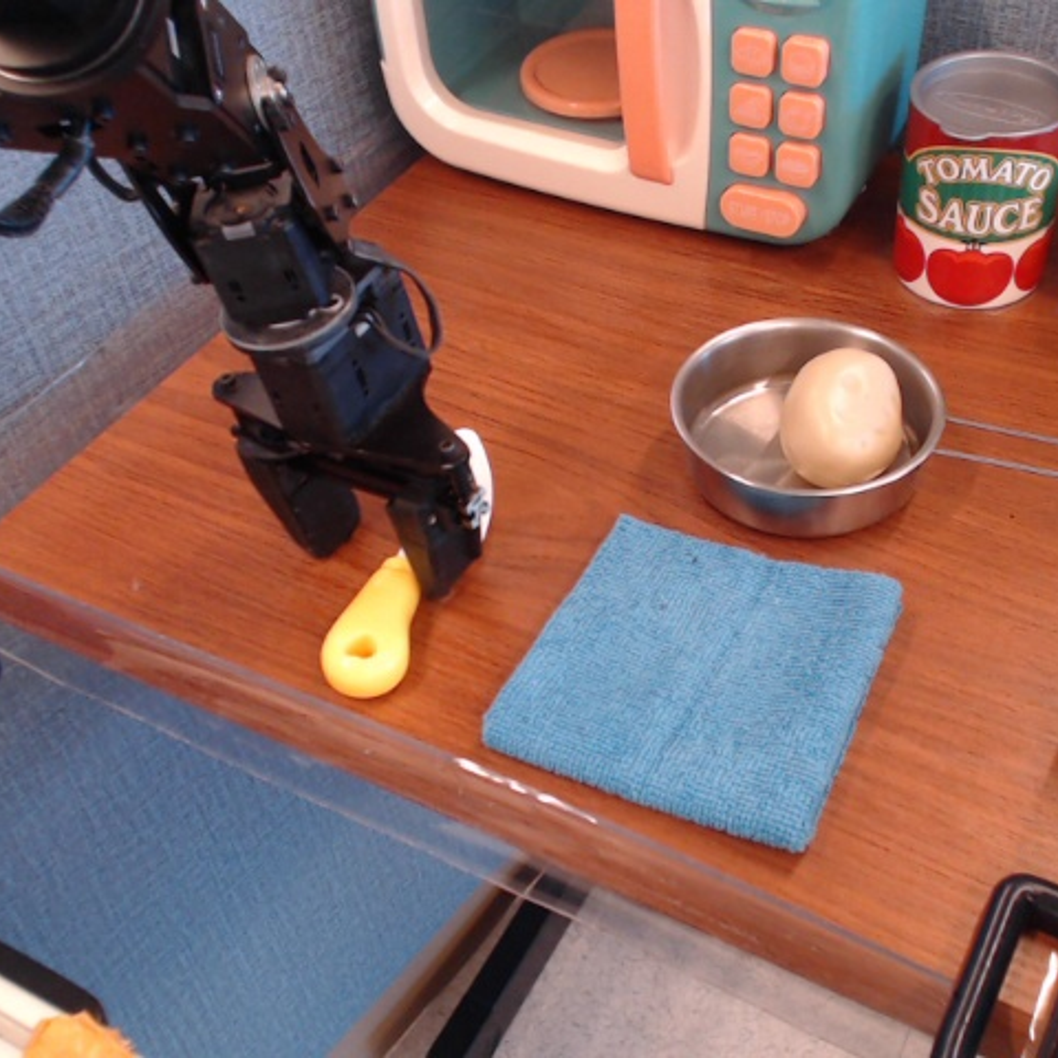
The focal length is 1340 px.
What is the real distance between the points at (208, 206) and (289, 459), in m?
0.10
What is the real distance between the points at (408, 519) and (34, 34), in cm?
18.8
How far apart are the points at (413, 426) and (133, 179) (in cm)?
10.8
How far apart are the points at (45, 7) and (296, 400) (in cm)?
17.1
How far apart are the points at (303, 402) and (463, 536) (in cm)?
7.4
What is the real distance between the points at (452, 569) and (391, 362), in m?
0.07
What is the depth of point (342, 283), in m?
0.40
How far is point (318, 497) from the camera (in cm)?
47.0
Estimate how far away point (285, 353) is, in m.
0.38
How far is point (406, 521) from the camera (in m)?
0.42
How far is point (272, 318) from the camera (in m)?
0.39
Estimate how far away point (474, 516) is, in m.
0.42
